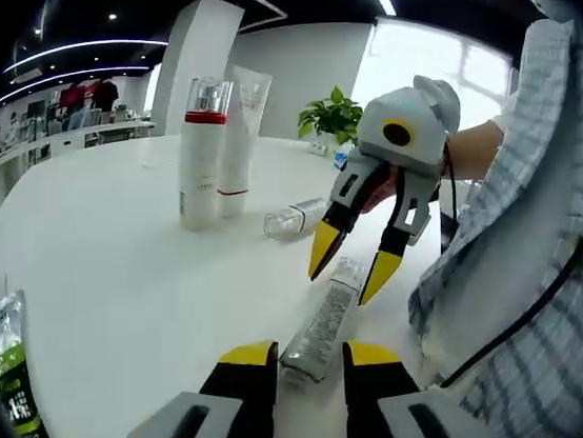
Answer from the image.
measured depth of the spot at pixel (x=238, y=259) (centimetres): 21.1
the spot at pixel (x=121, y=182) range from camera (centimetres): 32.5
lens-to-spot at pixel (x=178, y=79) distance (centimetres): 188.7
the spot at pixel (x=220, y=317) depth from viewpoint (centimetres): 14.4
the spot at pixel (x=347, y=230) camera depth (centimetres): 19.6
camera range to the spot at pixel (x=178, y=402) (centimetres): 4.5
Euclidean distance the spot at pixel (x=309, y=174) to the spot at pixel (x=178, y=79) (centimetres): 234.9
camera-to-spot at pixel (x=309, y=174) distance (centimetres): 60.9
